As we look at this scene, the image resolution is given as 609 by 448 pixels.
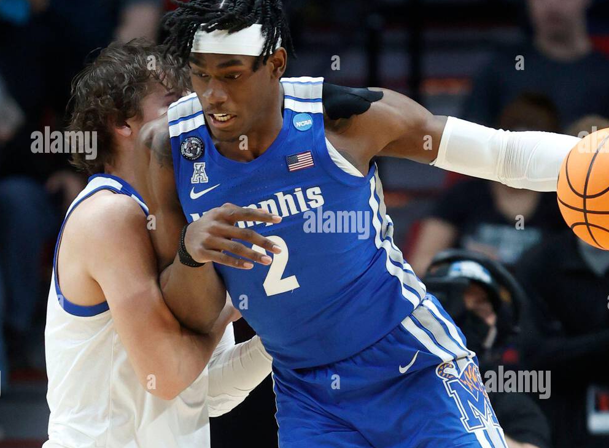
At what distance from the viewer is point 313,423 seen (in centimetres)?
333

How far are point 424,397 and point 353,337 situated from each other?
10.4 inches

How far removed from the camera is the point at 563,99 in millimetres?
6227

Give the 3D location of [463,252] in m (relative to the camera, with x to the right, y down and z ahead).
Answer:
(0.59, 0.11, 4.23)

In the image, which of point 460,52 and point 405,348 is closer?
point 405,348

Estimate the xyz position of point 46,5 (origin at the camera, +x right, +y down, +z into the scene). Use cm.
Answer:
(-147, -125, 665)

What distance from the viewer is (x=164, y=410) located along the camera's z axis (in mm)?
3379

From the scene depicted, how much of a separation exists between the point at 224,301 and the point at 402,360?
1.80 ft

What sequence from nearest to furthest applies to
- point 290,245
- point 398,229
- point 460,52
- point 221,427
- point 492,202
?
point 290,245
point 221,427
point 492,202
point 398,229
point 460,52

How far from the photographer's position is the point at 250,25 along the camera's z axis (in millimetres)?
3154

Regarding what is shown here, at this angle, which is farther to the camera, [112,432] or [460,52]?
[460,52]

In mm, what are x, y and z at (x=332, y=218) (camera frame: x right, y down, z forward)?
(78, -15, 3223)

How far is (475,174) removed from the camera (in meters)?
3.40

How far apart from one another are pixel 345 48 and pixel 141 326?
164 inches

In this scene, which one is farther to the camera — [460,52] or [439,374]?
[460,52]

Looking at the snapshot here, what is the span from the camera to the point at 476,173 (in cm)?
336

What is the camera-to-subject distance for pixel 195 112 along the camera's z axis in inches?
129

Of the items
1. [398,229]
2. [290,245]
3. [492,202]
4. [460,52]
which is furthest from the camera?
[460,52]

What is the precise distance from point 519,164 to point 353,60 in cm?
453

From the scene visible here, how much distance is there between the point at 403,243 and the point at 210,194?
3.38 m

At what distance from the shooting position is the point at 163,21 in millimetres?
3340

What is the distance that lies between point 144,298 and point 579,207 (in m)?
1.25

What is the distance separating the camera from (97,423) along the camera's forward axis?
10.9 ft
